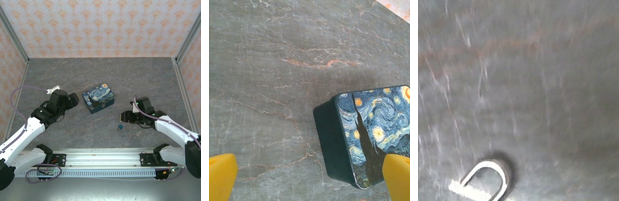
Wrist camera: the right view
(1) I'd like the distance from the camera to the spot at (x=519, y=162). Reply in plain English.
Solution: Somewhere near 15.0cm.
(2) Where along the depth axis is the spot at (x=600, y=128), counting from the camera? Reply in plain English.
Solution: It's roughly 13.5cm from the lens.
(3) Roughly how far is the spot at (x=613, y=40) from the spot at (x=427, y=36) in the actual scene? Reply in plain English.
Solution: It comes to 9.9cm.
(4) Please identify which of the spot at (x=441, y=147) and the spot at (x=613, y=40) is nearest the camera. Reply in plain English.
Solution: Should be the spot at (x=613, y=40).
